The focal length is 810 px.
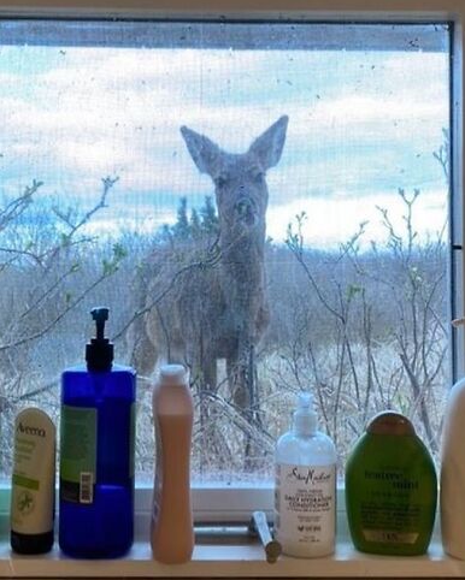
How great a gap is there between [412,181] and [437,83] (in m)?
0.14

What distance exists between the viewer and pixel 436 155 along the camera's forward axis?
42.4 inches

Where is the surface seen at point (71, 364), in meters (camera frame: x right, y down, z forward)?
(-0.21, 0.10, 1.05)

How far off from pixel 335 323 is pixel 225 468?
236mm

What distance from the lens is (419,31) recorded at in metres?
1.07

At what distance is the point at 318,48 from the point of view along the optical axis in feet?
3.50

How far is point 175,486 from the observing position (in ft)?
3.01

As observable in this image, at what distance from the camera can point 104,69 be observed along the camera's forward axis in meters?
1.05

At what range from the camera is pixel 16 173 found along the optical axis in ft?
3.43

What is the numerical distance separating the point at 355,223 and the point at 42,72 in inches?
18.0

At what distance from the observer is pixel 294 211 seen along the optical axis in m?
1.06

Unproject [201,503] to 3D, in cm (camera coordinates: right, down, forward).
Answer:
(-4, 27, 105)

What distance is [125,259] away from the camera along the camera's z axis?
1049 millimetres

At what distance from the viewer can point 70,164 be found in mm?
1048

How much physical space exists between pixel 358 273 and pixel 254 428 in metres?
0.24

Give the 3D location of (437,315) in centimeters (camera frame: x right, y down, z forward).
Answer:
(27, 3, 107)

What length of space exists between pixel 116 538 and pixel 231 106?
0.56 m

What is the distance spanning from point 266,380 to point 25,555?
1.17 ft
